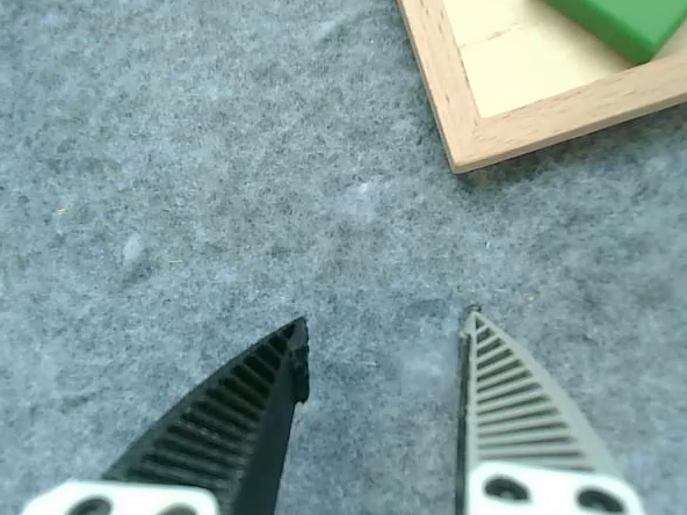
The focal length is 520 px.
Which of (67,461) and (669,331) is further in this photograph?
(67,461)

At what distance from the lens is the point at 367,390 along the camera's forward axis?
134 millimetres

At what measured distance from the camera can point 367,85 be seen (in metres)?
0.139

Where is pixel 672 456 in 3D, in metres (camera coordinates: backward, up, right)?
(-0.122, -0.046, 0.076)

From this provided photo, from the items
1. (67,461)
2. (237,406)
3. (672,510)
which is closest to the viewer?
(237,406)

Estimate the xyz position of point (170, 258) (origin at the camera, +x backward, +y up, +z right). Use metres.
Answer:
(-0.145, 0.000, -0.048)

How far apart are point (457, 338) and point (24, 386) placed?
0.122 meters

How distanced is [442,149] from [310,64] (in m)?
0.043

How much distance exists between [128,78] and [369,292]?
0.302 ft

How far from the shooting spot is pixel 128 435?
14.4cm

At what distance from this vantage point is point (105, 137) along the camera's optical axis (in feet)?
0.491

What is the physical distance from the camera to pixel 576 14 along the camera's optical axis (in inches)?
4.96

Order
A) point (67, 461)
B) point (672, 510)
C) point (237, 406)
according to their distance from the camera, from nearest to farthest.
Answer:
point (237, 406) < point (672, 510) < point (67, 461)

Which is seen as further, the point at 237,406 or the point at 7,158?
the point at 7,158

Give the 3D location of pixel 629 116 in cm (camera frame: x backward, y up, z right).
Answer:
(-12.2, 3.2, 6.6)

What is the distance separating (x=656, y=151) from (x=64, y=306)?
0.528ft

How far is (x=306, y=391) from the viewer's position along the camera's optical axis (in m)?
0.123

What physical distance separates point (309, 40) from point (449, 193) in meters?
0.056

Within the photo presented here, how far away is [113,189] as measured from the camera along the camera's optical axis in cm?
14.9

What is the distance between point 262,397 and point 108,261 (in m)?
0.072

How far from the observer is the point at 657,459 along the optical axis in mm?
123

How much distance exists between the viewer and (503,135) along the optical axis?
12.4 centimetres

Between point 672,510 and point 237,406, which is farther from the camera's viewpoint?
point 672,510
